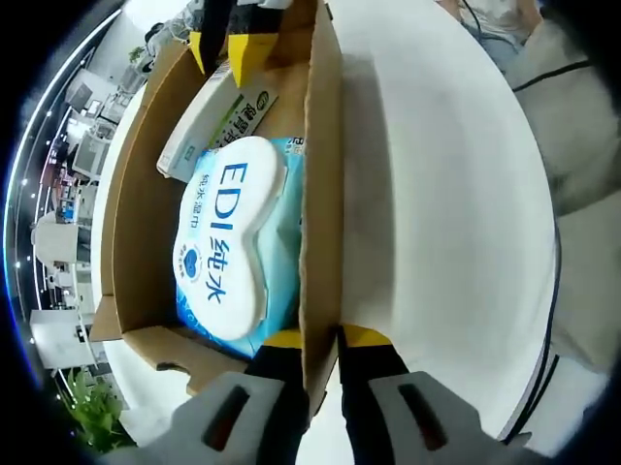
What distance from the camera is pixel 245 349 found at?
0.095 m

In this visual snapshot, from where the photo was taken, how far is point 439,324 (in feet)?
0.377

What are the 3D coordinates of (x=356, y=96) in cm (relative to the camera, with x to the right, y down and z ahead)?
(3.0, -12.1, 14.6)

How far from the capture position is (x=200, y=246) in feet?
0.322

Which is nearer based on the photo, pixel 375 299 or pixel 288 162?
pixel 288 162

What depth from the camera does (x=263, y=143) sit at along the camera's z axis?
0.095 m

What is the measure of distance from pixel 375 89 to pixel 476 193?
12.0 cm

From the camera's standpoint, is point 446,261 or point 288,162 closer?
point 288,162

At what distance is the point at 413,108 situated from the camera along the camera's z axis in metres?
0.132

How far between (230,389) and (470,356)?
157 mm

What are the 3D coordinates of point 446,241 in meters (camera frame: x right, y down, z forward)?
(0.084, 0.004, 0.119)

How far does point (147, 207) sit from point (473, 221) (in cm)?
24.5

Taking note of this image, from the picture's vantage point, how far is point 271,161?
92mm

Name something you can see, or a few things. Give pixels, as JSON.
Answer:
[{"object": "shoe box", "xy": [325, 194]}]

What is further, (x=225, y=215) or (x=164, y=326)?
(x=164, y=326)

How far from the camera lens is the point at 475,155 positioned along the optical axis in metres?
0.115

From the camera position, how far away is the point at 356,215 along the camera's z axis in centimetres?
13.8

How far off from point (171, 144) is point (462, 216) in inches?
8.61
